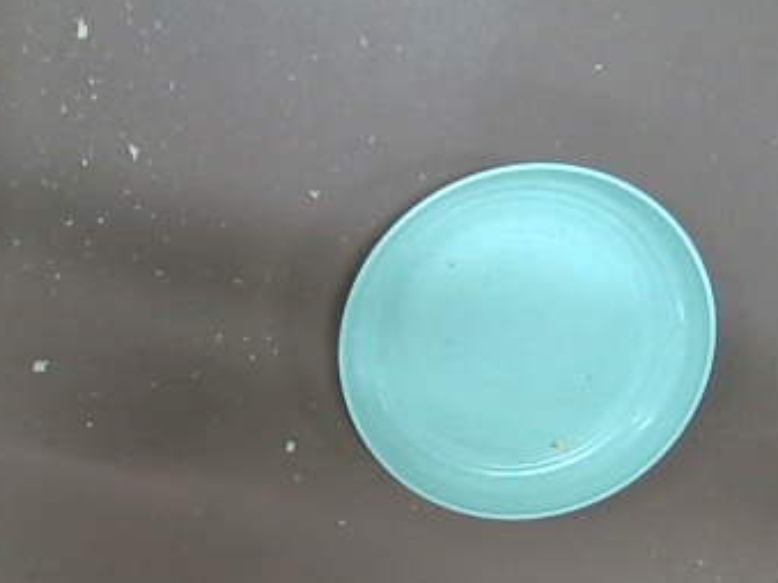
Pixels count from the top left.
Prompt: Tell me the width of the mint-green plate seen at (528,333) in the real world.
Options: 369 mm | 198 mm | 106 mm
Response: 198 mm

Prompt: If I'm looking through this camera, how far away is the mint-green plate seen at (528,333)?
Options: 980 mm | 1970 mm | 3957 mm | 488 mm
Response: 488 mm

